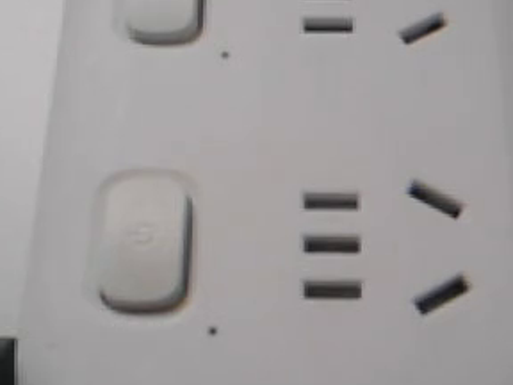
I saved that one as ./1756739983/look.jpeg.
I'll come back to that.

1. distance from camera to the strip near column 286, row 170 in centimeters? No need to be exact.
Maybe 11 cm.
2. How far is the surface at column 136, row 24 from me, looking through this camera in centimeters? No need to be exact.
Around 12 cm.
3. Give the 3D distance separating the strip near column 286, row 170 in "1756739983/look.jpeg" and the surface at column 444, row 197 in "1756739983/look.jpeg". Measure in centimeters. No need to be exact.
Around 2 cm.
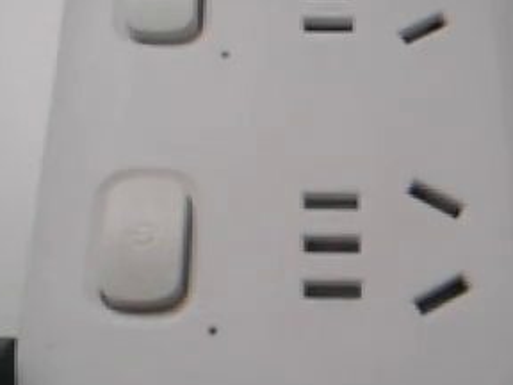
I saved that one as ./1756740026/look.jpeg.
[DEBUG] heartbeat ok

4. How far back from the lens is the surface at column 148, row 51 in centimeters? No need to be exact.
Depth: 12 cm.
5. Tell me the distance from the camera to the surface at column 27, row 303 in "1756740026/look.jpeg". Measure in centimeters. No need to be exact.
Around 11 cm.
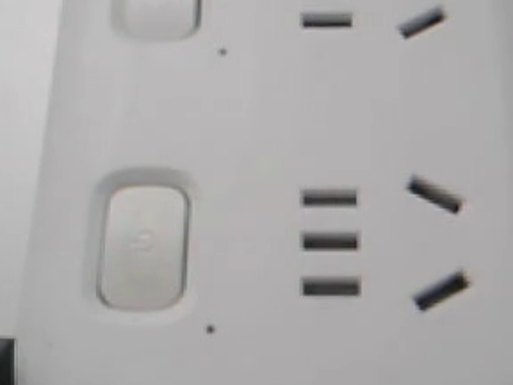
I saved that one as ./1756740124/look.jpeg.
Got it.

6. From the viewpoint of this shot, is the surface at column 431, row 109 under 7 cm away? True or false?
False.
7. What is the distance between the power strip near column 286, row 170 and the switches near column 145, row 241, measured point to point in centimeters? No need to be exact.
I'd say 2 cm.
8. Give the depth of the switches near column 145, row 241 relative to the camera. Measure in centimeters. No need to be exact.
Approximately 11 cm.
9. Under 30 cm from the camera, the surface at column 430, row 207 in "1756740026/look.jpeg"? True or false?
True.
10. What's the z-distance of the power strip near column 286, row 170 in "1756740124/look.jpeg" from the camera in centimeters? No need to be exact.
The depth is 11 cm.
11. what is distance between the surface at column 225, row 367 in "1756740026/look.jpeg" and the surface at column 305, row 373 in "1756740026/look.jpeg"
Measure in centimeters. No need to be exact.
It's about 1 cm.
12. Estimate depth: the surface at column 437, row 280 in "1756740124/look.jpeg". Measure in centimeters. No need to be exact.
I'd say 10 cm.
